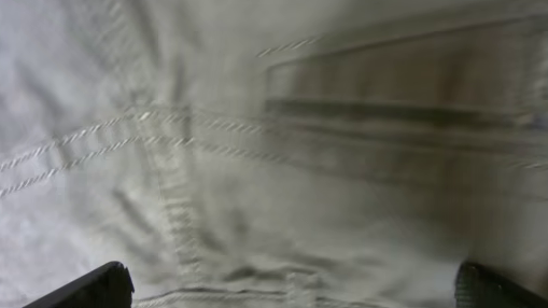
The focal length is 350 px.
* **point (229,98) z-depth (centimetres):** 11
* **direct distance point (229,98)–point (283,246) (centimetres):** 5
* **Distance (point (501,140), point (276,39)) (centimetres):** 7
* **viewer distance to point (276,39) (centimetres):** 10
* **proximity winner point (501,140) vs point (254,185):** point (501,140)
